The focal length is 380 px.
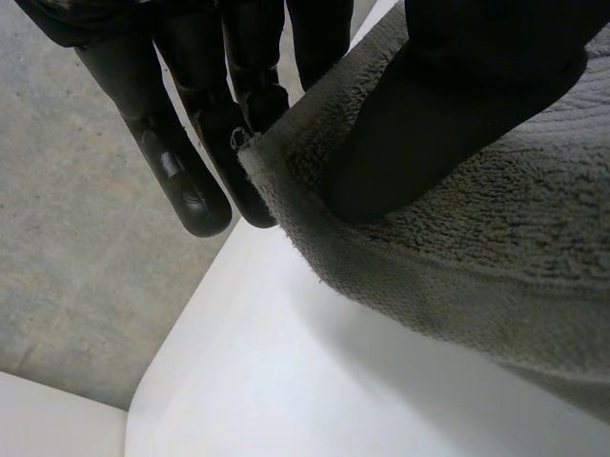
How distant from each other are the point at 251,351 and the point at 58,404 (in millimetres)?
302

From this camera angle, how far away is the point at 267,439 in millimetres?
218

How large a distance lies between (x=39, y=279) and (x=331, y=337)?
0.41 meters

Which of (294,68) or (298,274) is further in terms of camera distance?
(294,68)

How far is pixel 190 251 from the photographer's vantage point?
51.3 cm

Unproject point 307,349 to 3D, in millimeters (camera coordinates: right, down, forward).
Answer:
(1, 75, 235)

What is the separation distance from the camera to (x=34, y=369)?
46.3 cm

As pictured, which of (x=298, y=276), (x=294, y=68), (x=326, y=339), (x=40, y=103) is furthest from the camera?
(x=294, y=68)

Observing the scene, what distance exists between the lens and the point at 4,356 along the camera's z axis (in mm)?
448

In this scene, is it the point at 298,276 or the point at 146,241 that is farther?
the point at 146,241

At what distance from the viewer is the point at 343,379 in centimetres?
19.3

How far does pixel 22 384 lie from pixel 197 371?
0.24 meters

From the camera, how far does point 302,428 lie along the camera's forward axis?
19.8cm

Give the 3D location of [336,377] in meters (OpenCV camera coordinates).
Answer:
(0.016, 0.077, 0.198)

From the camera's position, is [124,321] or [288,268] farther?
[124,321]

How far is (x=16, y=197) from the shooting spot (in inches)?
16.89

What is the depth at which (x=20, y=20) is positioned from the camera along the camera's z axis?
1.333 feet

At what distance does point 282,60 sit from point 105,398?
1.713ft

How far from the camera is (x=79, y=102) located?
43.8 cm

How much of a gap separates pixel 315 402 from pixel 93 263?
1.271ft

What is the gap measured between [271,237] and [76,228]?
25.2 cm

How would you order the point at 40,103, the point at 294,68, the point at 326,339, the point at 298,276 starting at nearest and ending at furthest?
1. the point at 326,339
2. the point at 298,276
3. the point at 40,103
4. the point at 294,68

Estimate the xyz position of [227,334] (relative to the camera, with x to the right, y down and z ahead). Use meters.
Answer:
(-0.075, 0.099, 0.358)
